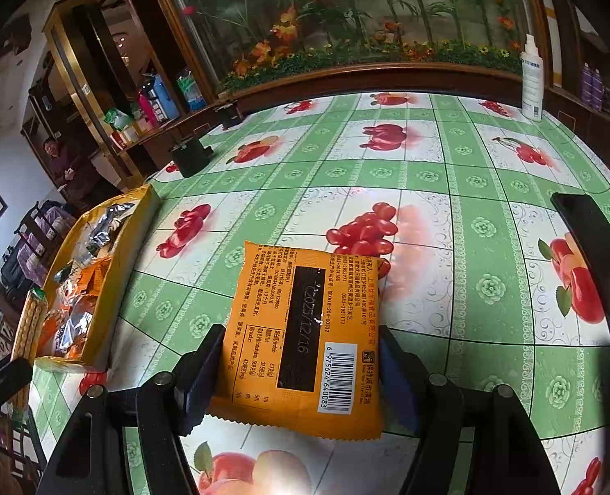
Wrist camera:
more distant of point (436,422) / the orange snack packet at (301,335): The orange snack packet at (301,335)
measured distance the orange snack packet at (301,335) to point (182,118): 63.8 inches
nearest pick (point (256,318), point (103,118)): Point (256,318)
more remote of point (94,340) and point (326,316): Point (94,340)
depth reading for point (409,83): 34.9 inches
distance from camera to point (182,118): 50.0 inches
